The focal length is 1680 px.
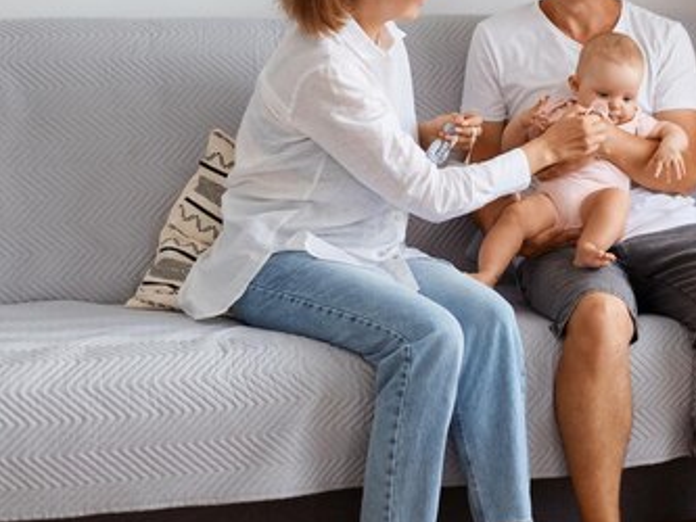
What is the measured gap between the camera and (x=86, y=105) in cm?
288

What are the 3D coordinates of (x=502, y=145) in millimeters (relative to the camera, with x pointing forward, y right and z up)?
(2836, 263, 197)

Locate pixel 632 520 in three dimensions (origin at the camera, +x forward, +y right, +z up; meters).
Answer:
(2.69, 0.46, -0.42)

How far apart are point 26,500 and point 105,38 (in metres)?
0.94

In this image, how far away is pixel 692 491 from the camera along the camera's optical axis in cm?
271

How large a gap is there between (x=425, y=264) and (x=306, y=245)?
22 cm

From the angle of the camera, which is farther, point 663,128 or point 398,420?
point 663,128

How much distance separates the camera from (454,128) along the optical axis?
2671 millimetres

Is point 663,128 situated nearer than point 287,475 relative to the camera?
No

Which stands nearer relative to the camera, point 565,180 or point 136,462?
point 136,462

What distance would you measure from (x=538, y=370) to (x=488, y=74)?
631 millimetres

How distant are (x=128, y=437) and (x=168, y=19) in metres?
0.95

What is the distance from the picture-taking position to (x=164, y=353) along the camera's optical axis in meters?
2.41

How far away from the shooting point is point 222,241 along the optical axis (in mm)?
2607

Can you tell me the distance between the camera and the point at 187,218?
110 inches

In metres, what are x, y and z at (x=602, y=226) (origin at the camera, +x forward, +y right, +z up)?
(2.67, 0.41, 0.05)

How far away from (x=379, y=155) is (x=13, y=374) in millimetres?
602

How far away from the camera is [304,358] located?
2416 millimetres

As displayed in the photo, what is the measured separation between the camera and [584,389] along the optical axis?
248 centimetres

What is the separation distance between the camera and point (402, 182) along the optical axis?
2.46 m

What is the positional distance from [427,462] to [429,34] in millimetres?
986
